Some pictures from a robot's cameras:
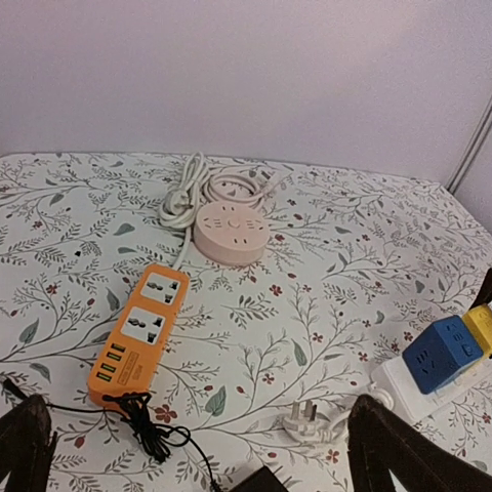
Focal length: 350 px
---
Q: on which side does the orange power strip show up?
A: Left.
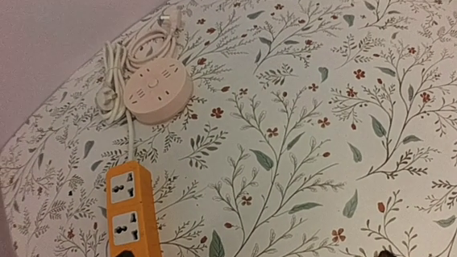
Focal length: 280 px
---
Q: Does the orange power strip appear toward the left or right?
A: Left.
